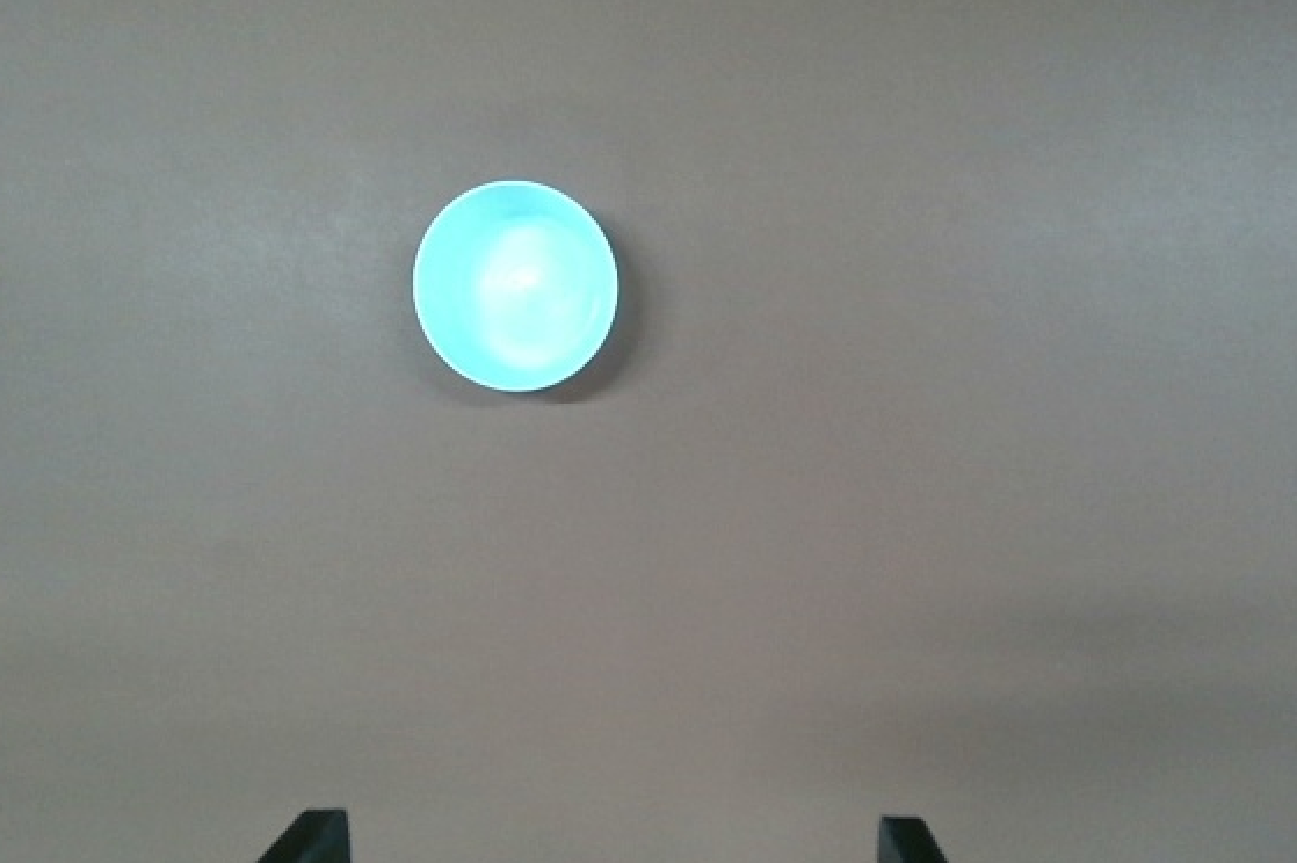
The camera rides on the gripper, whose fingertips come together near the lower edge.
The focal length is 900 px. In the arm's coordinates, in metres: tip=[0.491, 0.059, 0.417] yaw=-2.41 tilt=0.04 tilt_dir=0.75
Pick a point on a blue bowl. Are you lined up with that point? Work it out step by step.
Blue bowl: pixel (516, 286)
Where the gripper would land: (686, 527)
Error right in the image ≈ -0.103 m
Error up in the image ≈ 0.152 m
Image right, in the arm's axes = (cos(yaw), sin(yaw)) = (cos(-2.41), sin(-2.41)) = (-0.744, -0.668)
Image up, in the arm's axes = (-sin(yaw), cos(yaw)) = (0.668, -0.744)
Move = error right × image right + error up × image up = -0.103 × (-0.744, -0.668) + 0.152 × (0.668, -0.744) = (0.178, -0.044) m
New position = tip + move = (0.491, 0.059) + (0.178, -0.044) = (0.669, 0.015) m
Distance to move = √(0.178² + (-0.044)²) = 0.183 m
Lined up (within 0.02 m)? 0.183 ≥ 0.02, so no
